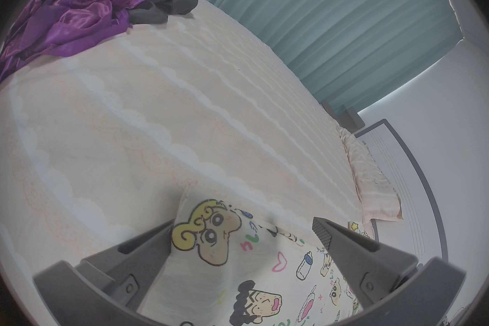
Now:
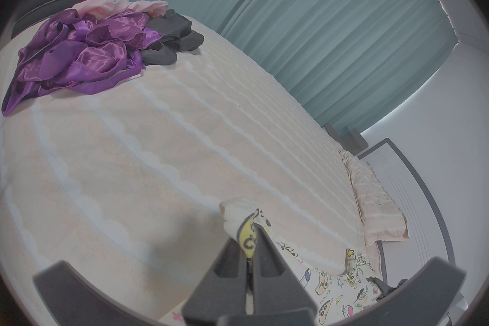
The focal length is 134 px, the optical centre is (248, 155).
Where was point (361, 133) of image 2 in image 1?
[358, 113]
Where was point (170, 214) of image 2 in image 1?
[159, 185]
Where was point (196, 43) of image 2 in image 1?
[189, 6]
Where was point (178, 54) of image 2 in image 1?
[169, 16]
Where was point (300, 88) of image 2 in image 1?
[298, 62]
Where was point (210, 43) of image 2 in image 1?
[203, 10]
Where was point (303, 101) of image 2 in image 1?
[301, 75]
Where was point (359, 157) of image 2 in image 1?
[356, 135]
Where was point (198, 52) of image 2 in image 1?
[191, 17]
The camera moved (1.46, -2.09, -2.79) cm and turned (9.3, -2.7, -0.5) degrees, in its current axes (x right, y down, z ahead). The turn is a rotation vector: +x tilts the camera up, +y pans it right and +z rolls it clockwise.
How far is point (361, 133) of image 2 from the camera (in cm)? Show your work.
In image 1: (358, 113)
Lens distortion: too large to triangulate
Estimated depth ~ 125.4 cm
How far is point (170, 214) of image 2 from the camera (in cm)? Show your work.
In image 1: (159, 185)
Lens distortion: too large to triangulate
Estimated depth ~ 11.0 cm
